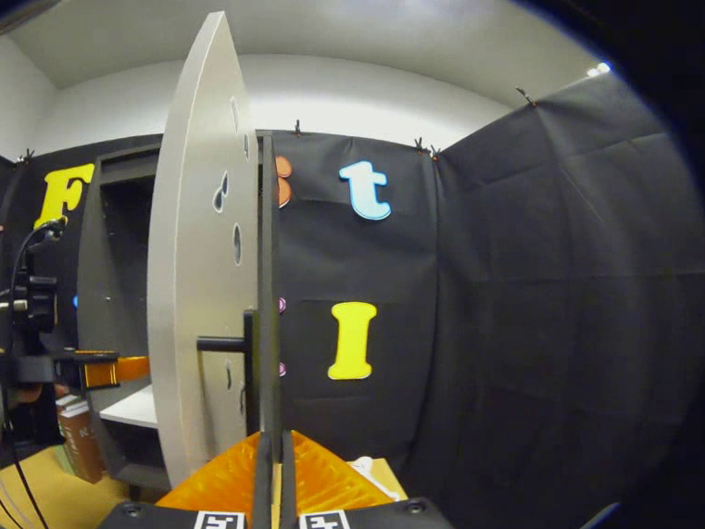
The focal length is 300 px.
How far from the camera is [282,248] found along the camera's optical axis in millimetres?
1015

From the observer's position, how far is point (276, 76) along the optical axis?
1322 millimetres

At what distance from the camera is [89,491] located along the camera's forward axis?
1.032 ft

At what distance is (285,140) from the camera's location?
3.687ft

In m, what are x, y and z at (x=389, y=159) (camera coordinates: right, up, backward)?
(0.185, 0.518, -1.237)

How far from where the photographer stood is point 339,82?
56.55 inches

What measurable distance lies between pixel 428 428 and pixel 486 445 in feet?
1.10

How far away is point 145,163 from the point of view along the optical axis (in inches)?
18.27

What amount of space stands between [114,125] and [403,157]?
4.731 ft

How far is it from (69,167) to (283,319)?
47.05 inches

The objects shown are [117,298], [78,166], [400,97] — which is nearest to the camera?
[117,298]

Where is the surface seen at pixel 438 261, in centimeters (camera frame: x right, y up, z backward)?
(36.5, 1.9, -121.5)

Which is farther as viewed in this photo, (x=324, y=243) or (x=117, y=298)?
(x=324, y=243)

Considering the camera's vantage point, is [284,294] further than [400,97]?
No

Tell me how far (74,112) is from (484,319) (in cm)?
231.6

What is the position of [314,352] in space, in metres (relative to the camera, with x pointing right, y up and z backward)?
(-0.127, -0.356, -1.014)

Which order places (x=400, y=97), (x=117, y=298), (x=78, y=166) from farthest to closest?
1. (x=400, y=97)
2. (x=78, y=166)
3. (x=117, y=298)

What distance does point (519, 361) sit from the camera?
2.594 feet

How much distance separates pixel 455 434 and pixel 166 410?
1.17 metres

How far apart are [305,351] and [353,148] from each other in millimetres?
951

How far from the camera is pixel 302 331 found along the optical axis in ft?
3.31

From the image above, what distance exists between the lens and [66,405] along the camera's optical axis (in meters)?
0.43

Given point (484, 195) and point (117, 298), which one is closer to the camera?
point (117, 298)
